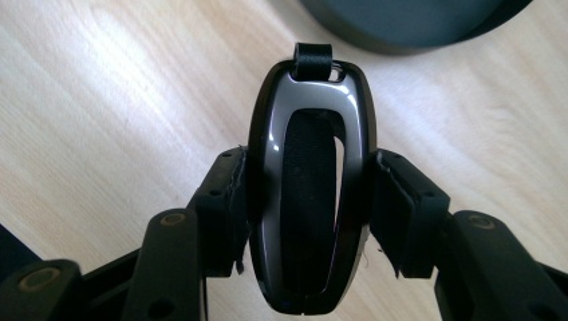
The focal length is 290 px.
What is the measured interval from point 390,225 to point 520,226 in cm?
19.5

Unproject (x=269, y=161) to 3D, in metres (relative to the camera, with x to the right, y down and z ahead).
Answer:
(-0.004, 0.000, 0.080)

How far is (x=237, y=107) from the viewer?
0.588 ft

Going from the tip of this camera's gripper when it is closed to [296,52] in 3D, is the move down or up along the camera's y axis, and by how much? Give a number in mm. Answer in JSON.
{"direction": "up", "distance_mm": 34}

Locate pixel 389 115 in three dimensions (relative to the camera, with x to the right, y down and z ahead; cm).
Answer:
(6.7, -2.8, 18.6)

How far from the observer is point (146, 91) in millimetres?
175

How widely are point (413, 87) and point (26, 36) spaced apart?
0.231 m

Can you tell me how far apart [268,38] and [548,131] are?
7.70 inches

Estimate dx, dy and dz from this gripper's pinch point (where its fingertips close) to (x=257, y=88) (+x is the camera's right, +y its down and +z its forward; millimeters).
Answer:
(-24, -50, 66)

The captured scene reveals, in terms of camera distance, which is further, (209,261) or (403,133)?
(403,133)

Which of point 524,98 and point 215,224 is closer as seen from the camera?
point 215,224

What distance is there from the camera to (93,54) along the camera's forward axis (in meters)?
0.169

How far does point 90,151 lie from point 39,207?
0.050m

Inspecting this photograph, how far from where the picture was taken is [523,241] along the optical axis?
0.689 ft

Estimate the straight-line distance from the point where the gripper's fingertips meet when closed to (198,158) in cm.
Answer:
9.5

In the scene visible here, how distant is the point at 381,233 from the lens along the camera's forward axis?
82mm

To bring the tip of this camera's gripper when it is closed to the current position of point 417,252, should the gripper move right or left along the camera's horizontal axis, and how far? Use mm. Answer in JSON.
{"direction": "right", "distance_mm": 24}

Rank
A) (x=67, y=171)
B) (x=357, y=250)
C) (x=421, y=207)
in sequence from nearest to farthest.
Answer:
(x=421, y=207) < (x=357, y=250) < (x=67, y=171)

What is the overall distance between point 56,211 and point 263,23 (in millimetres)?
176

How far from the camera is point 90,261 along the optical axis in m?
0.192

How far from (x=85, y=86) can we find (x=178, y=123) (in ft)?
0.192

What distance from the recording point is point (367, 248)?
0.203 meters

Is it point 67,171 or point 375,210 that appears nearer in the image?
point 375,210

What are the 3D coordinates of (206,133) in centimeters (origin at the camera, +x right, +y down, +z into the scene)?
(-4.8, -1.7, 18.1)

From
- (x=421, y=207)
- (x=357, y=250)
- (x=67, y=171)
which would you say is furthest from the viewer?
(x=67, y=171)

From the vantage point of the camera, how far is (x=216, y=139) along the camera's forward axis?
18.2 centimetres

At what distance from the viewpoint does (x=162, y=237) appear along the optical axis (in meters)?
0.061
